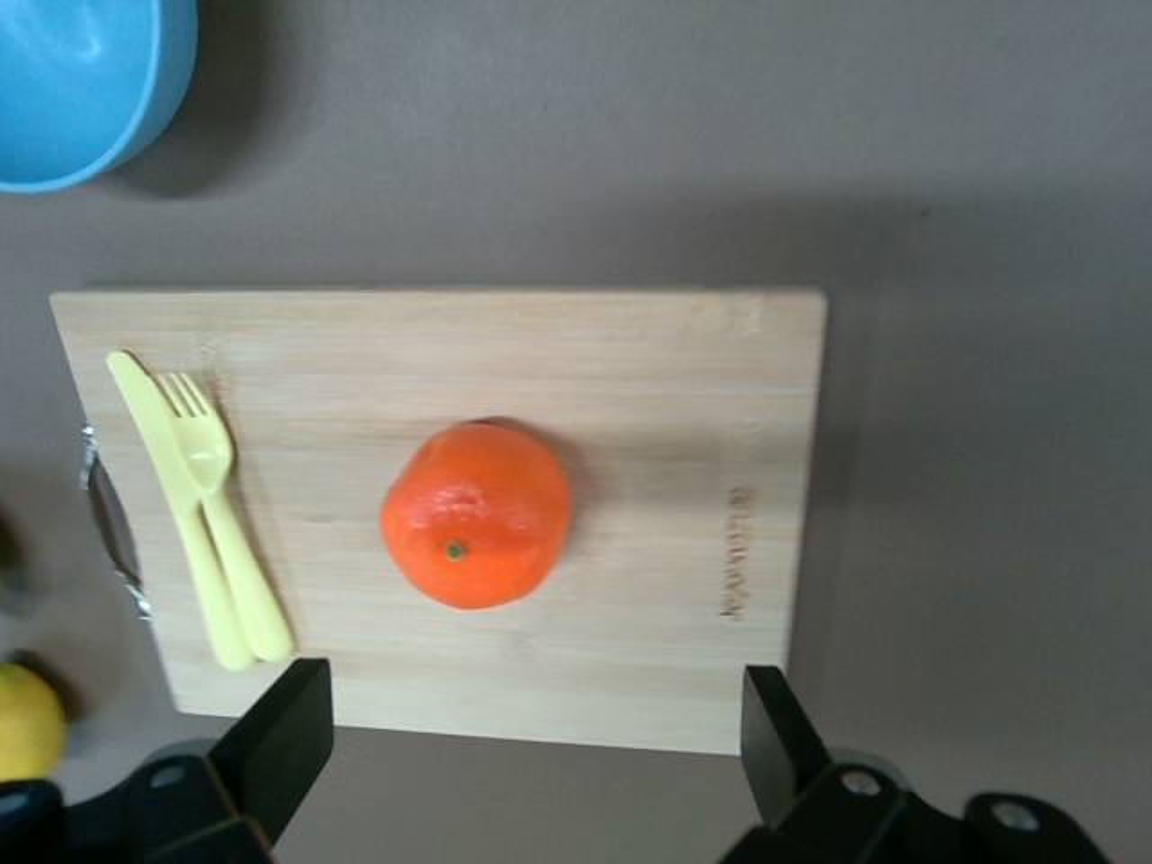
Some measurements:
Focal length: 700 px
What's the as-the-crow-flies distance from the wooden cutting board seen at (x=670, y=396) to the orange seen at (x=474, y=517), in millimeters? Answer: roughly 96 mm
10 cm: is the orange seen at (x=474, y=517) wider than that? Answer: no
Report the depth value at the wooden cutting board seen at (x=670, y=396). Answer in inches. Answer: roughly 11.5 in
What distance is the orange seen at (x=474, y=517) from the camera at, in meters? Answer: roughly 0.260 m
